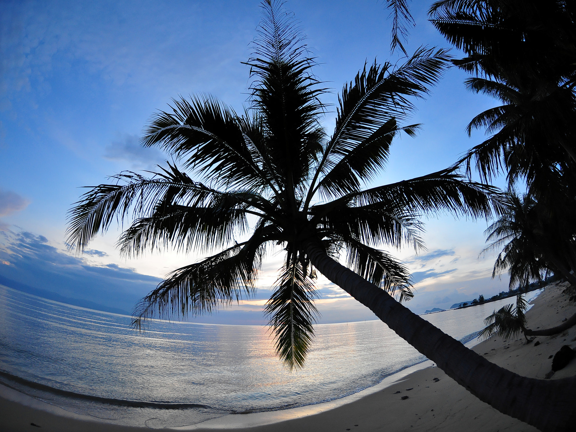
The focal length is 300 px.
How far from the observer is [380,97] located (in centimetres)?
512

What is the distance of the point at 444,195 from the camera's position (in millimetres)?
4772

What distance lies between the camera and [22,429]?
547 centimetres

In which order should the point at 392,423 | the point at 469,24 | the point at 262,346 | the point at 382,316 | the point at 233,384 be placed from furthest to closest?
1. the point at 262,346
2. the point at 233,384
3. the point at 392,423
4. the point at 469,24
5. the point at 382,316

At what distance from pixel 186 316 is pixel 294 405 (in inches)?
214

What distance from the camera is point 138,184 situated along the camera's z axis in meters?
4.91

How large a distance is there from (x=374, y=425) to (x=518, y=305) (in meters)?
5.13

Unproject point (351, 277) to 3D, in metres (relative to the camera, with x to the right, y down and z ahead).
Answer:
(0.91, 0.88, 4.21)

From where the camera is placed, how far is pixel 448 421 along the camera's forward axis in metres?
5.33

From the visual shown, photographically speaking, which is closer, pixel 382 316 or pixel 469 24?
pixel 382 316

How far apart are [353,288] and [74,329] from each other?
30.5 m

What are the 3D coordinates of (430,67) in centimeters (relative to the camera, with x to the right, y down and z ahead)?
(235, -244, 480)

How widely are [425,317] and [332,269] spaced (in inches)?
2518

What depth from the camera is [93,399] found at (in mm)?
8923

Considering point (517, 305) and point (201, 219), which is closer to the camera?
point (201, 219)

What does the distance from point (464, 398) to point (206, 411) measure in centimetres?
696

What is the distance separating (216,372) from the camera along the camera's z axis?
15004 mm

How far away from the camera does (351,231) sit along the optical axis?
18.9ft

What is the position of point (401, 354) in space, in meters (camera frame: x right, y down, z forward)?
(7.14, 8.67, 18.44)

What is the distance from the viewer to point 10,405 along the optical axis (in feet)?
21.6

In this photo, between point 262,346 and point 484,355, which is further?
point 262,346

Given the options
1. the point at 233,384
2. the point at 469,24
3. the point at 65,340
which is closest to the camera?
the point at 469,24

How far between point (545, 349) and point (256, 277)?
751 cm
